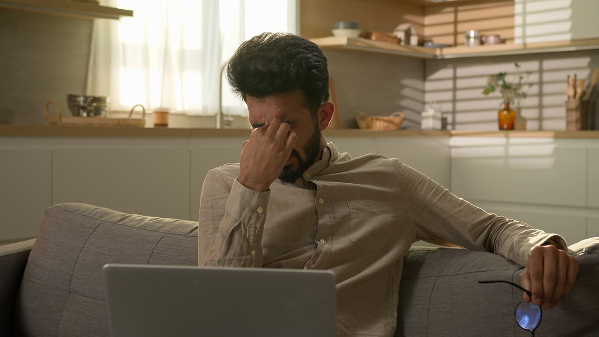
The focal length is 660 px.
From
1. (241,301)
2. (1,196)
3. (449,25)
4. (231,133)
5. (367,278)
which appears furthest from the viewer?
(449,25)

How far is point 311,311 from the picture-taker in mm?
958

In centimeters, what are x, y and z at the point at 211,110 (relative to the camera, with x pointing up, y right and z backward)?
(39, -58, -437)

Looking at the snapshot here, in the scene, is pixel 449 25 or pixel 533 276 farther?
pixel 449 25

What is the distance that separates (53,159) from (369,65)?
120 inches

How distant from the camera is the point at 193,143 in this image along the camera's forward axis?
3.49m

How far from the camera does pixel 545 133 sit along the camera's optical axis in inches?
182

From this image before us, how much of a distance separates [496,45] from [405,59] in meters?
0.84

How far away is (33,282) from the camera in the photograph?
6.31 ft

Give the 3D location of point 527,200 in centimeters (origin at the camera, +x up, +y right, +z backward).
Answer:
(-23, 164, -475)

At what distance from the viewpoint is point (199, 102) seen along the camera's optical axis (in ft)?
14.2

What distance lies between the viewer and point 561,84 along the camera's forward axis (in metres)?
5.28

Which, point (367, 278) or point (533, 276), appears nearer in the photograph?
point (533, 276)

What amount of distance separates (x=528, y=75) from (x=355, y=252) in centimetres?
435

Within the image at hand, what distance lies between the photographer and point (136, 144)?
10.6 ft

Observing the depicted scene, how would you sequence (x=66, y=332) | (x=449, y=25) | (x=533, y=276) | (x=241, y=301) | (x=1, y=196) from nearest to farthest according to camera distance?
(x=241, y=301)
(x=533, y=276)
(x=66, y=332)
(x=1, y=196)
(x=449, y=25)

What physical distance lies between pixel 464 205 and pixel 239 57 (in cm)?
67

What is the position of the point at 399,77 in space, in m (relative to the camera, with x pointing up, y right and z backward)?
(0.79, 0.86, -5.70)

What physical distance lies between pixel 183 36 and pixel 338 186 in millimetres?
2810

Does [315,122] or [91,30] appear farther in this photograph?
[91,30]

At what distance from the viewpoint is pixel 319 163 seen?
1687 mm

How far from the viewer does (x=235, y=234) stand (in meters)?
1.44

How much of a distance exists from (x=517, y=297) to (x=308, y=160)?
0.60 meters
